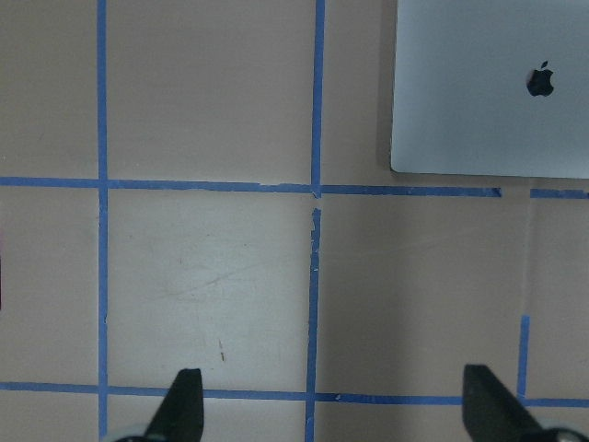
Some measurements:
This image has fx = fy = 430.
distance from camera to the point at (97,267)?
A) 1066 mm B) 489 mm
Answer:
B
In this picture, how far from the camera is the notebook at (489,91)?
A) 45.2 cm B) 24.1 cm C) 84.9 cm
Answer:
A
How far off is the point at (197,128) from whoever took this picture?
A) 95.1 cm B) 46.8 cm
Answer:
B
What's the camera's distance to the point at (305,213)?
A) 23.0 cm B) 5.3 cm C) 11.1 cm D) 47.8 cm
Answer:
D
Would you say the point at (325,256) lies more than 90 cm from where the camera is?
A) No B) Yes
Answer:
A
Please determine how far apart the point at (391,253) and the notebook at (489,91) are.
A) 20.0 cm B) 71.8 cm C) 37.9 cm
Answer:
A
